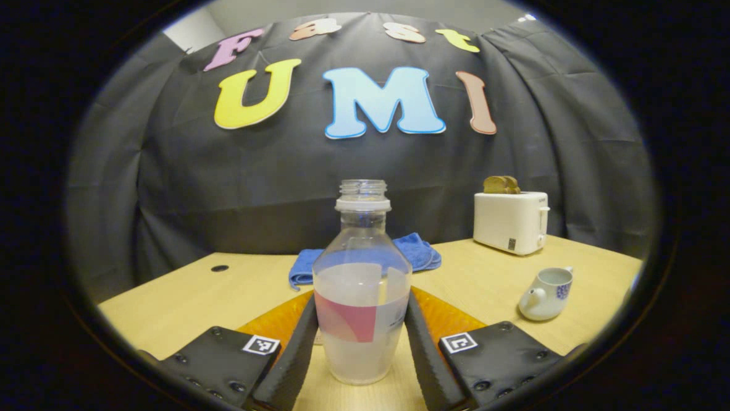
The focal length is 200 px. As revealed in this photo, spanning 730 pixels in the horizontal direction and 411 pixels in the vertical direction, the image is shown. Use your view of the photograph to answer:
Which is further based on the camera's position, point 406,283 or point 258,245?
point 258,245

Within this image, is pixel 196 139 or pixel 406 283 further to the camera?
pixel 196 139

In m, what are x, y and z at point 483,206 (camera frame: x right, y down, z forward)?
(0.349, 0.002, 0.508)

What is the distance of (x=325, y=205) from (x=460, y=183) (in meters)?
0.431

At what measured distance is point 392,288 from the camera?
0.310 ft

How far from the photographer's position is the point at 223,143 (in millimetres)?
517

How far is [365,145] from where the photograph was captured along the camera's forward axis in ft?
1.797

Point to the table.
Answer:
[189,293]

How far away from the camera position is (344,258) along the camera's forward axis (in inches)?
3.93

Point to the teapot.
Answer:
[544, 293]

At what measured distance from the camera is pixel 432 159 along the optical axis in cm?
56.7

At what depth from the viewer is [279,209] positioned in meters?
0.550

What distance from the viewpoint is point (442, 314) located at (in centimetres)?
9.1

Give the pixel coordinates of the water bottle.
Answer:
(362, 300)

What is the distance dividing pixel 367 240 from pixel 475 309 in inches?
10.28

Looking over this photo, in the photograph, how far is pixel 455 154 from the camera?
0.575m

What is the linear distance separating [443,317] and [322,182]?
20.16 inches

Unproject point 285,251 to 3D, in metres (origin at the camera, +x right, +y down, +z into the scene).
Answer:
(-0.249, 0.164, 0.571)

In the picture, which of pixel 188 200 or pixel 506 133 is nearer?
pixel 188 200

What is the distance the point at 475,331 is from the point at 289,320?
0.098 meters
